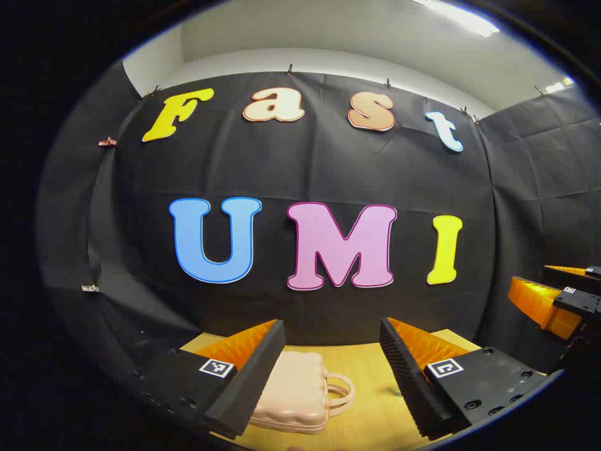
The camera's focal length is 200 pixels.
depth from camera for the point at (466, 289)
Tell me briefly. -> Estimated at 0.59 m.
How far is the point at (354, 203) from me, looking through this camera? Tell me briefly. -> 0.64 m.
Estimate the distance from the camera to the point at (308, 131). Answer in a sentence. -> The point at (308, 131) sits about 0.68 m away.
